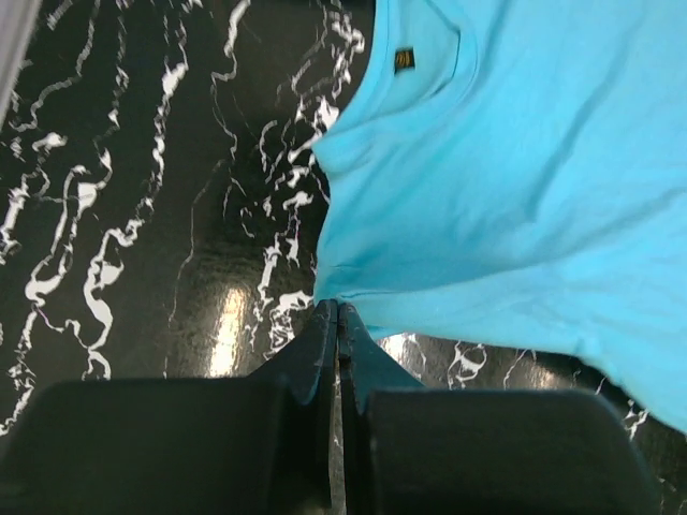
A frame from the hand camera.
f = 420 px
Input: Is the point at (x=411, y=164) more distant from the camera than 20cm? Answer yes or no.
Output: Yes.
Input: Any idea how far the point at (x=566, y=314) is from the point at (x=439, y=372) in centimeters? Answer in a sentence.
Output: The Euclidean distance from the point at (x=566, y=314) to the point at (x=439, y=372) measures 11cm.
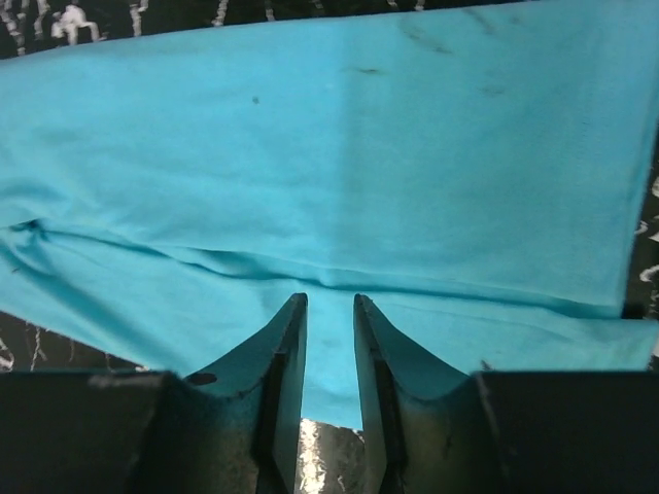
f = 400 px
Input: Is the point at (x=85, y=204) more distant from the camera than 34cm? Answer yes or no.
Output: No.
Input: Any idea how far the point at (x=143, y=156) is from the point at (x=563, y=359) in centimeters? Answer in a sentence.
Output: The Euclidean distance from the point at (x=143, y=156) to the point at (x=563, y=359) measures 25cm.
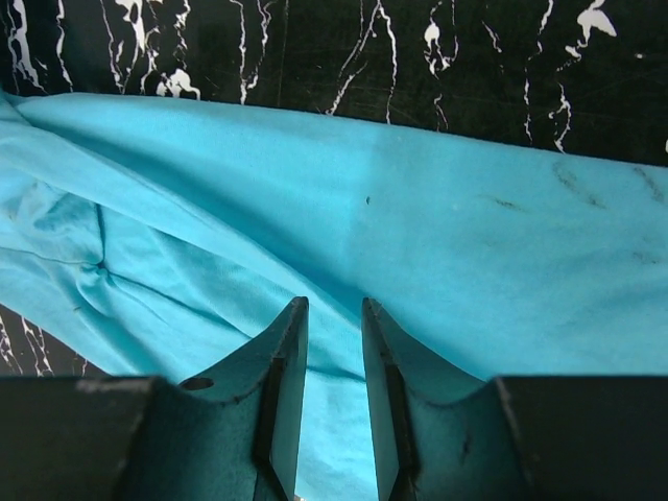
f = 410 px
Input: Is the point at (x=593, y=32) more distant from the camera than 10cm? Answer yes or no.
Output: Yes.
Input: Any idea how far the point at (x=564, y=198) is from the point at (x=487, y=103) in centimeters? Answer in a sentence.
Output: The Euclidean distance from the point at (x=564, y=198) to the point at (x=487, y=103) measures 5cm.
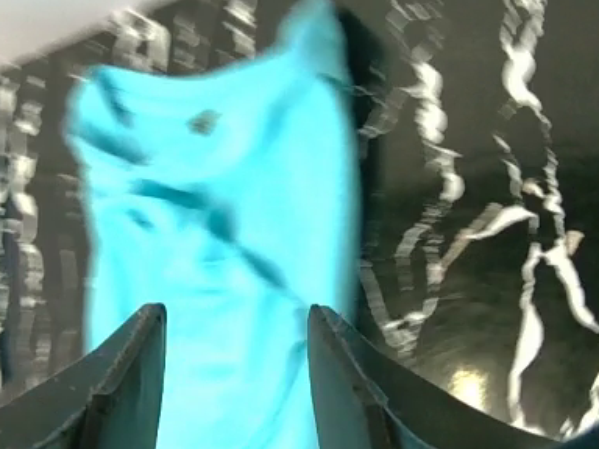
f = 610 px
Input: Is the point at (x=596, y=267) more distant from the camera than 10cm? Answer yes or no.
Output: Yes.
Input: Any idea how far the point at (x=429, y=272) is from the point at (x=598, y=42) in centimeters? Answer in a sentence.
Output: The Euclidean distance from the point at (x=429, y=272) to the point at (x=598, y=42) measures 9cm.
